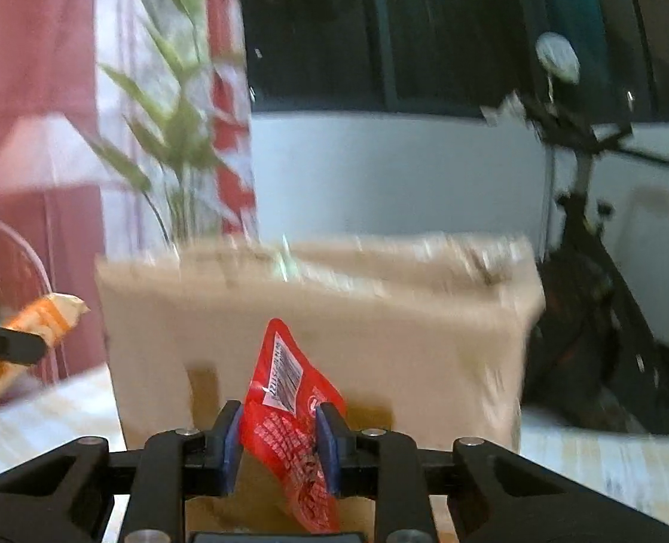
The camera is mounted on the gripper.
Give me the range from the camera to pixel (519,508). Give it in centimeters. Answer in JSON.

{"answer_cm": 6.0}

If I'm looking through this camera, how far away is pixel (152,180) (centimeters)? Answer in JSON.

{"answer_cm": 75.5}

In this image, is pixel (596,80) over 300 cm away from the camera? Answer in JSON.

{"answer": false}

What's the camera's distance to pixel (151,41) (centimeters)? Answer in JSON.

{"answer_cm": 71.6}

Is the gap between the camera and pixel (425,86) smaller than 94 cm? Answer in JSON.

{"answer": false}

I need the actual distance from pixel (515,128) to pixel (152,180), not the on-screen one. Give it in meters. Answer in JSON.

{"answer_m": 1.327}

